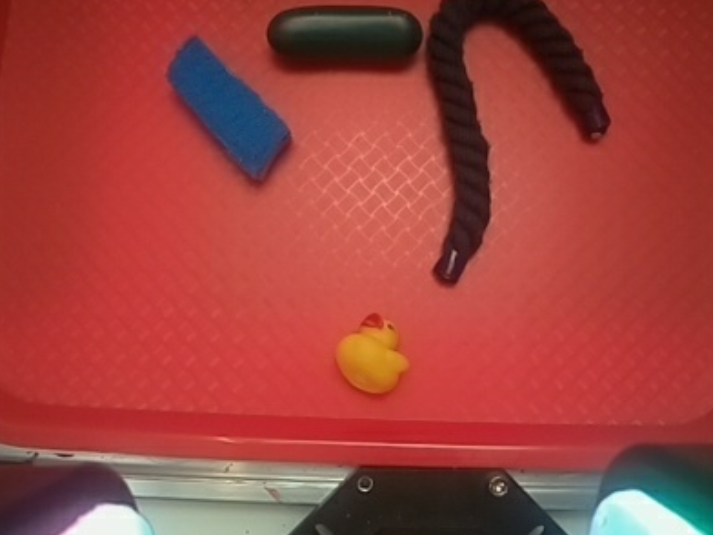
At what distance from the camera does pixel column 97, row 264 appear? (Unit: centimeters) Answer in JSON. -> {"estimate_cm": 28.9}
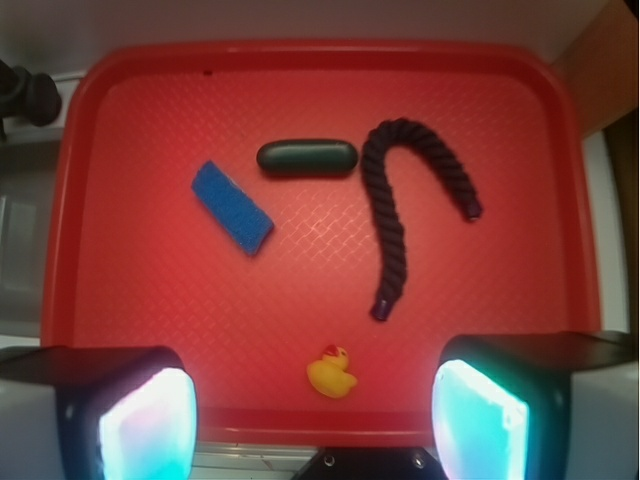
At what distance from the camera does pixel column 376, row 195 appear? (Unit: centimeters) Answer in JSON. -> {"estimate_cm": 23.6}
